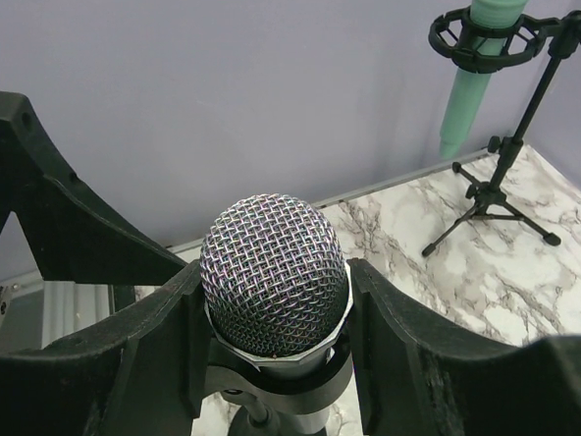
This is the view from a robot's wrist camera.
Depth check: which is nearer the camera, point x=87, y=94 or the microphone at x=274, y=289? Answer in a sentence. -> Between point x=87, y=94 and the microphone at x=274, y=289, the one that comes first in depth is the microphone at x=274, y=289.
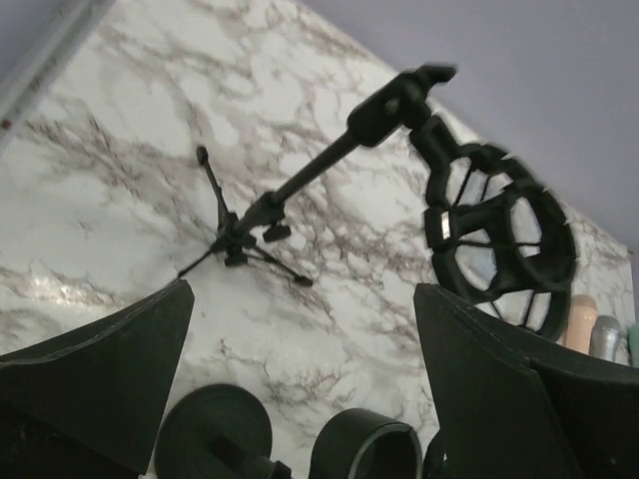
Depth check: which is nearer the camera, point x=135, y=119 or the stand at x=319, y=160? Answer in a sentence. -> Between point x=135, y=119 and the stand at x=319, y=160, the one that comes first in depth is the stand at x=319, y=160.
